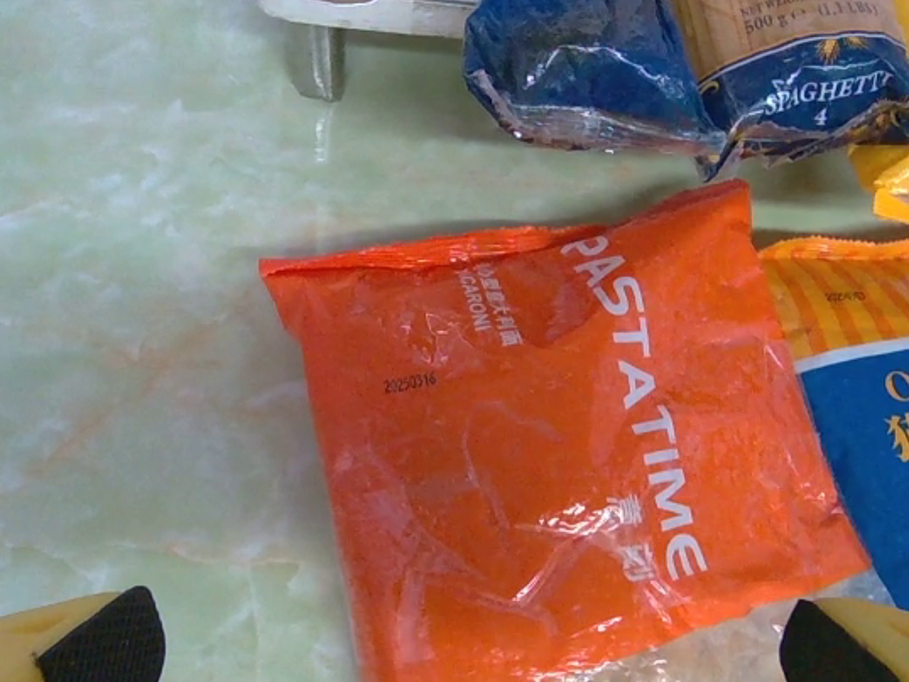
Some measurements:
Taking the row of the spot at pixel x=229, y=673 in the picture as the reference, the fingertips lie above it.
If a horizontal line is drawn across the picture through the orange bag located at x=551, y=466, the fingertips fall below it.
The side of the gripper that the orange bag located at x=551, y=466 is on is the right.
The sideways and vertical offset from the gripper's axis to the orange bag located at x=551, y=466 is 2 cm to the right and 4 cm down.
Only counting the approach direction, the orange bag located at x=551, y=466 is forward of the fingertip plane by 9 cm.
